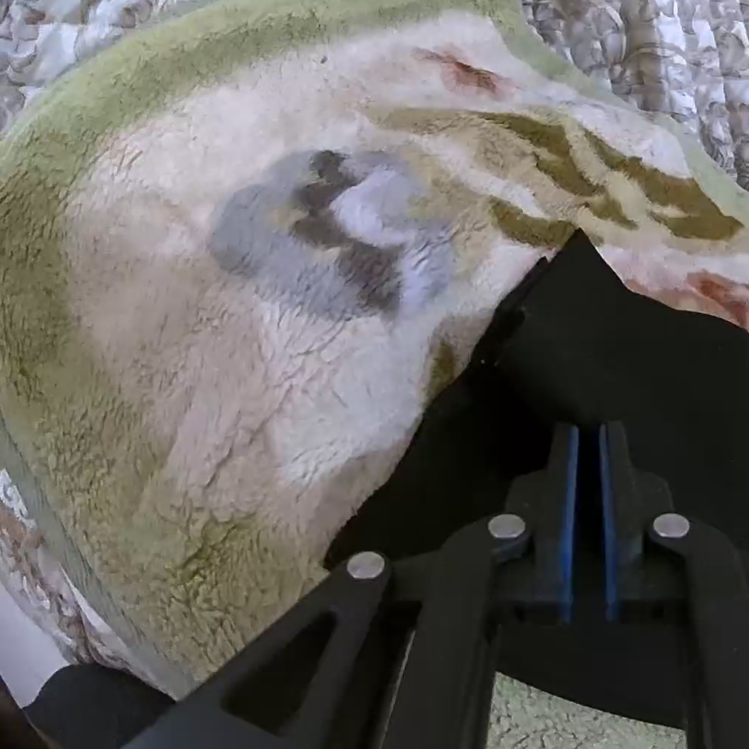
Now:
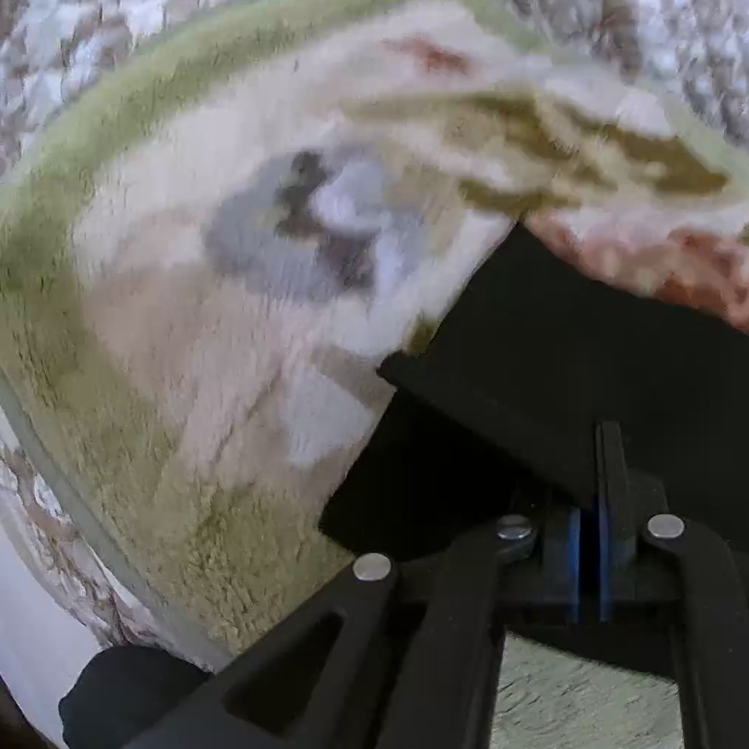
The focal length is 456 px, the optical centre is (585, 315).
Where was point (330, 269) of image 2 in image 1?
[351, 281]
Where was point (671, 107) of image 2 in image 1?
[690, 149]
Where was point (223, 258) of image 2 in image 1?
[232, 254]
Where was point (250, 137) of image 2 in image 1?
[269, 128]
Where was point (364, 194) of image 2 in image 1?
[390, 205]
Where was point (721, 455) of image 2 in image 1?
[740, 504]
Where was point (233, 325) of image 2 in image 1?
[238, 332]
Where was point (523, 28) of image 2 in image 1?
[550, 54]
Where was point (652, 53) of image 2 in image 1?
[674, 92]
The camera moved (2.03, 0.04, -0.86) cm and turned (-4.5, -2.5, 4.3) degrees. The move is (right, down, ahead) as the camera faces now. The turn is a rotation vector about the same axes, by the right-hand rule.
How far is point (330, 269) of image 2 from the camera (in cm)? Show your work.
Same point in image 1: (351, 281)
Lens distortion: too large to triangulate
Estimated depth: about 14.0 cm
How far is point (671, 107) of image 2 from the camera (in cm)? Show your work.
Same point in image 1: (690, 149)
Lens distortion: too large to triangulate
Estimated depth: about 36.9 cm
